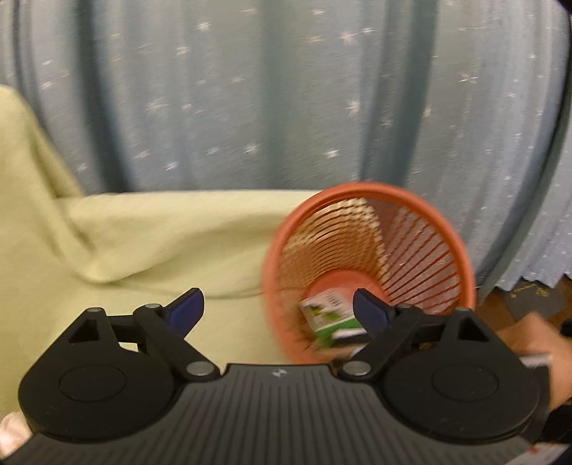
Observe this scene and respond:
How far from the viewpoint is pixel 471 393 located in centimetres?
4.4

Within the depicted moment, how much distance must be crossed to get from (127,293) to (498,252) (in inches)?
45.71

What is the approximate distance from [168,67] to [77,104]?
0.203m

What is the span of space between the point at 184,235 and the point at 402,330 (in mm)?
343

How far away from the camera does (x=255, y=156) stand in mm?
486

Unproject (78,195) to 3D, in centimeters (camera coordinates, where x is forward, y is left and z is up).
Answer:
(42.0, 40.2, 7.5)

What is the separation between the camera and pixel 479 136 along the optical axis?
0.448 meters

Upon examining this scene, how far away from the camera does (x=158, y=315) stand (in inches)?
3.54

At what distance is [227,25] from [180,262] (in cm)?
39.3

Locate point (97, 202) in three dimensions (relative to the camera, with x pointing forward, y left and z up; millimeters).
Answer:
(372, 306, 51)

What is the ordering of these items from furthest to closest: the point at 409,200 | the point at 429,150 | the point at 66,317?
the point at 429,150 > the point at 66,317 > the point at 409,200

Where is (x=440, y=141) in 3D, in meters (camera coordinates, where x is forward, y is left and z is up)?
(0.448, -0.322, 0.184)

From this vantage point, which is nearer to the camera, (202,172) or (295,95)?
(295,95)

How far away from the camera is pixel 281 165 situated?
0.478 metres

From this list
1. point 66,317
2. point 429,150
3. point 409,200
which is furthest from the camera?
point 429,150

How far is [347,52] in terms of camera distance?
0.340m

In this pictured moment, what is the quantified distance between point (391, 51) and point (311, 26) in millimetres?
172

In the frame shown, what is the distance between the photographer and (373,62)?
1.261 feet

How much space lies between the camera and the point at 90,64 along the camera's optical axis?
1.086 feet

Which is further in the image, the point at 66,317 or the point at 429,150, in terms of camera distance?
the point at 429,150

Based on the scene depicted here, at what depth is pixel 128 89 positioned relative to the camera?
0.362 meters

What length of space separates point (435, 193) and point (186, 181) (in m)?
0.534
